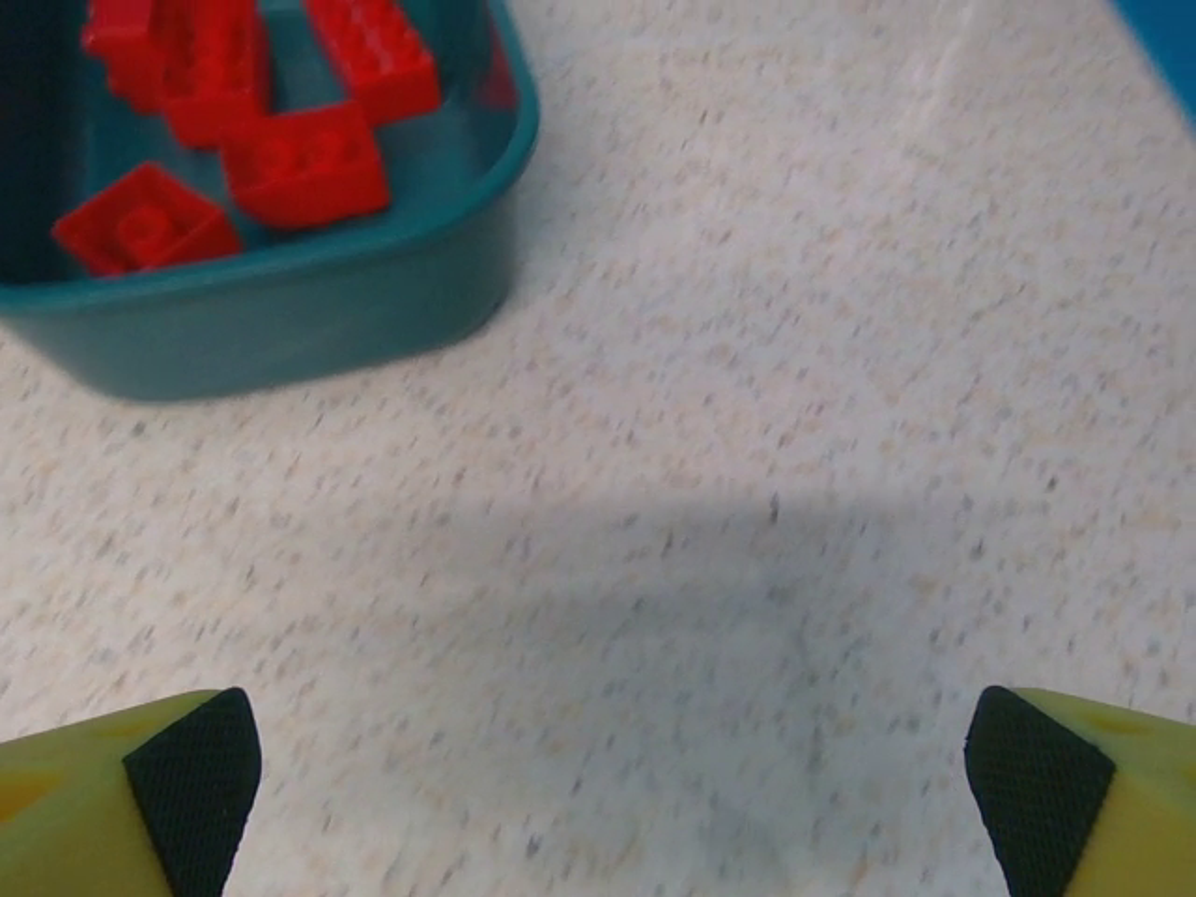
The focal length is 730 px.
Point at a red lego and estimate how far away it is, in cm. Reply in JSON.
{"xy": [146, 223], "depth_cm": 20.1}
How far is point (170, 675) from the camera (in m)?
0.187
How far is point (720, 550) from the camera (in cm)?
20.7
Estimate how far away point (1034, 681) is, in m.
0.193
